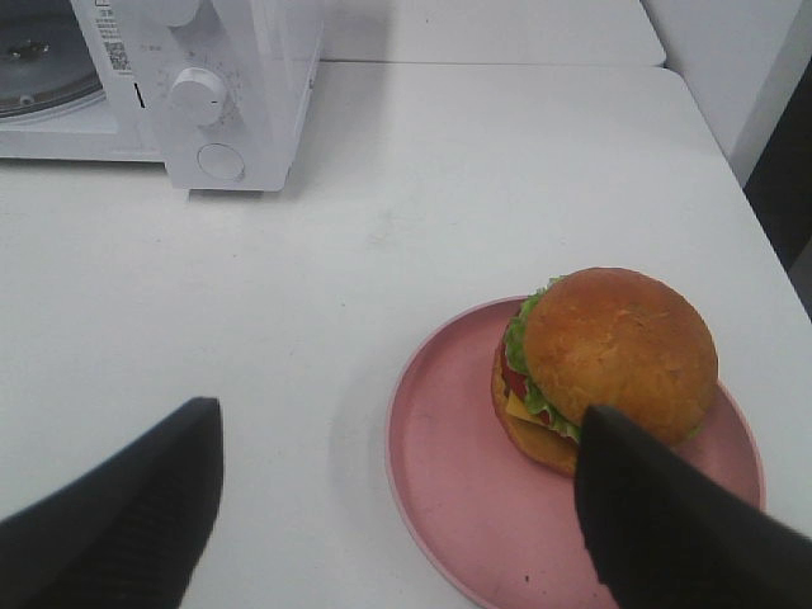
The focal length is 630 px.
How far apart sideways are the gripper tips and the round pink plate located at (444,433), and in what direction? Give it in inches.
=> 1.1 inches right
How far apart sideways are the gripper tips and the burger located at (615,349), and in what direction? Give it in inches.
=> 4.2 inches right
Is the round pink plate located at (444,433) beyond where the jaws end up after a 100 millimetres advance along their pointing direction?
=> yep
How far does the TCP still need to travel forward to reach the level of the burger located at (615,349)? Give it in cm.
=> 17.5 centimetres
